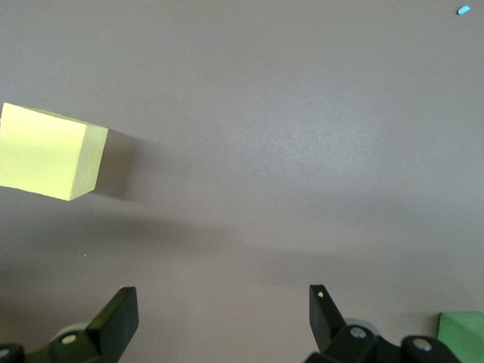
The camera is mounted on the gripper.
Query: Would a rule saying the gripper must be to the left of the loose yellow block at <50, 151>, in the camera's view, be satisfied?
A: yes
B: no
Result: B: no
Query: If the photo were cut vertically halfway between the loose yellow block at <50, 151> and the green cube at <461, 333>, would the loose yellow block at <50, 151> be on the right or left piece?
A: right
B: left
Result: B: left
